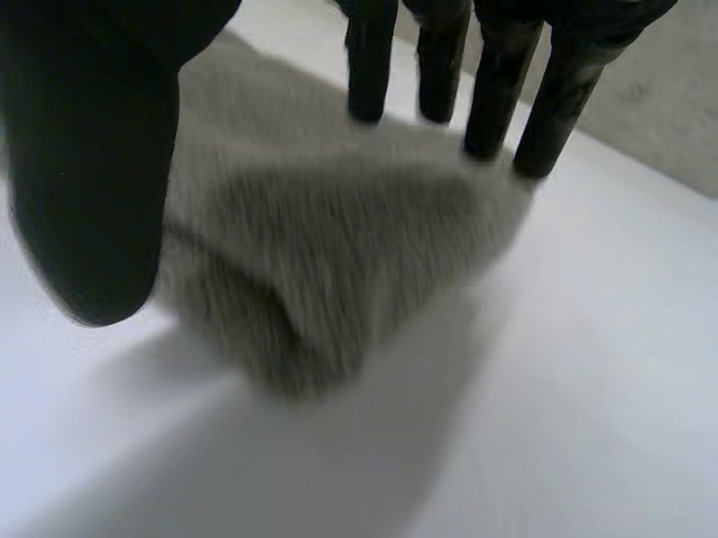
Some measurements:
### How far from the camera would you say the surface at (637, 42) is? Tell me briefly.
In camera coordinates, the surface at (637, 42) has a depth of 21.5 inches.

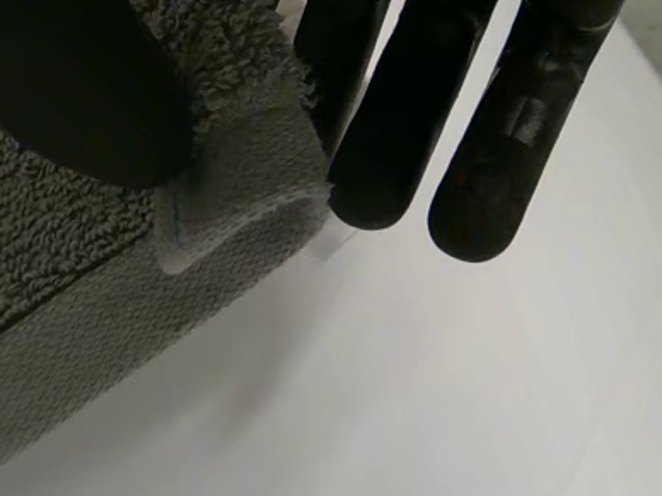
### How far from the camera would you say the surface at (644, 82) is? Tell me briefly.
In camera coordinates, the surface at (644, 82) has a depth of 22.9 inches.

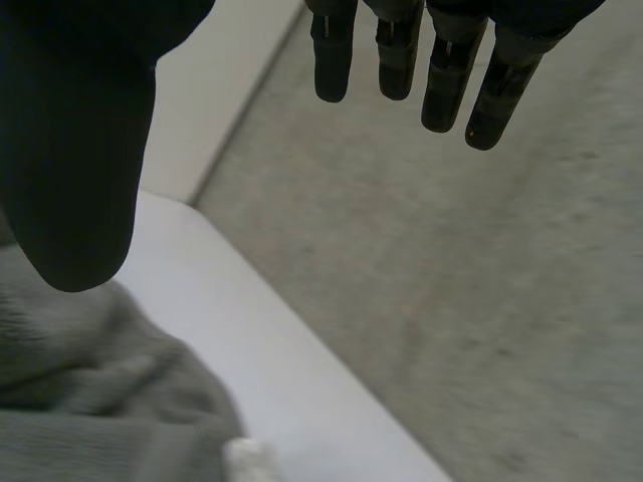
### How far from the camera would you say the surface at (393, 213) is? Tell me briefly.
In camera coordinates, the surface at (393, 213) has a depth of 24.4 inches.

